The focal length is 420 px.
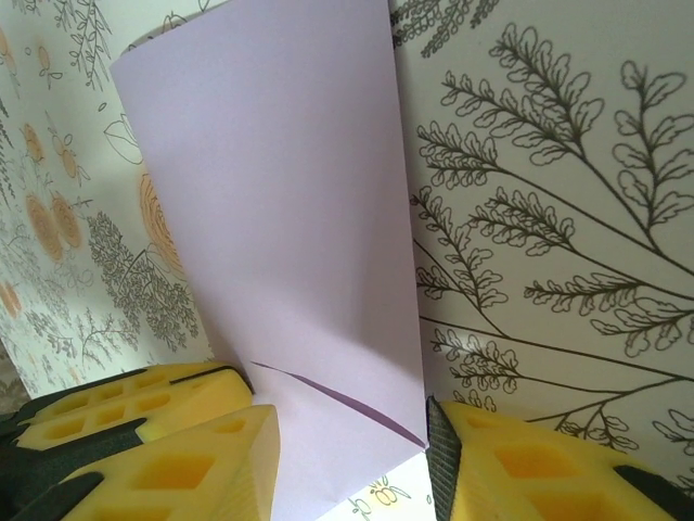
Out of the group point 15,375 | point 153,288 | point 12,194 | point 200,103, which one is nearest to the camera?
point 200,103

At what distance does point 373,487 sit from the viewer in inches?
5.04

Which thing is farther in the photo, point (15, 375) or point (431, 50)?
point (15, 375)

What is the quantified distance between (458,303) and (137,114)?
0.117 metres

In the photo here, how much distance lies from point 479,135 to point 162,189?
4.31 inches

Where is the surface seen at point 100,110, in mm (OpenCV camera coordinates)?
(-90, -54, 150)

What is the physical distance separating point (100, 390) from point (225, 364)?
43 millimetres

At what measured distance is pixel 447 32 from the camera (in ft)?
0.226

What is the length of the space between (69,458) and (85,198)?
0.395ft

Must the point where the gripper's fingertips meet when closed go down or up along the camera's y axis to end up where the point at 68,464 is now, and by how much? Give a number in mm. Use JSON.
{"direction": "down", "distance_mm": 17}

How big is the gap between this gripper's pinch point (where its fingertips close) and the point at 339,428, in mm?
35

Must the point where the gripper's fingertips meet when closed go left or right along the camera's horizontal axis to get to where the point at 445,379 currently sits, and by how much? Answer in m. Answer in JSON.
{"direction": "right", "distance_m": 0.020}

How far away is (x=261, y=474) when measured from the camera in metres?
0.077

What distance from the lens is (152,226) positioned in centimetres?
15.7

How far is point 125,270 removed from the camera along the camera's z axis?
18.8 cm

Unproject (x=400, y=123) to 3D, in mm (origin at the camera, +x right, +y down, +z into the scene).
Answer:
(9, -26, 79)

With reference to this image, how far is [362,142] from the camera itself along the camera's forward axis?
0.085m

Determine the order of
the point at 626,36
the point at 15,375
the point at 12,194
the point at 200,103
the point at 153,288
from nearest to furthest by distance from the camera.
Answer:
1. the point at 626,36
2. the point at 200,103
3. the point at 153,288
4. the point at 12,194
5. the point at 15,375

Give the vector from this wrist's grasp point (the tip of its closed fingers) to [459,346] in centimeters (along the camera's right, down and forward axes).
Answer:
(2.2, -1.7, -0.4)

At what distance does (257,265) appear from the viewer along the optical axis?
0.399 feet

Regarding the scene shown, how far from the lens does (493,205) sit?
7.4 centimetres

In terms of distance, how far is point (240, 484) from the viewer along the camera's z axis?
6.3cm

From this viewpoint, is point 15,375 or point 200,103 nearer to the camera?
point 200,103

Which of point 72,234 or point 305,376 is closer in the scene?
point 305,376

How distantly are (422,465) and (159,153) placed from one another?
12.1 centimetres

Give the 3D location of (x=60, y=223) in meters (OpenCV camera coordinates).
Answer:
(-0.152, -0.019, 0.220)

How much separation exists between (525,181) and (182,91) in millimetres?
95
